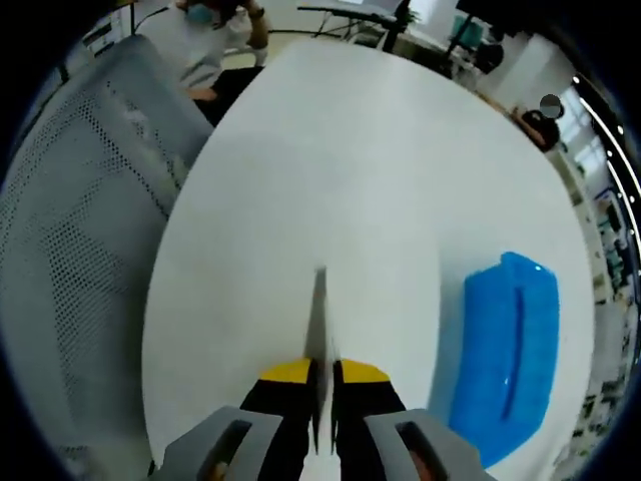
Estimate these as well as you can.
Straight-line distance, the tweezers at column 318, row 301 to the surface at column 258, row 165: 119 mm.
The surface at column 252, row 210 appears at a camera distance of 147 mm.
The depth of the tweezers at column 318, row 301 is 134 mm.
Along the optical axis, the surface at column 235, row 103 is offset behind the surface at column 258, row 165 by 27 mm.
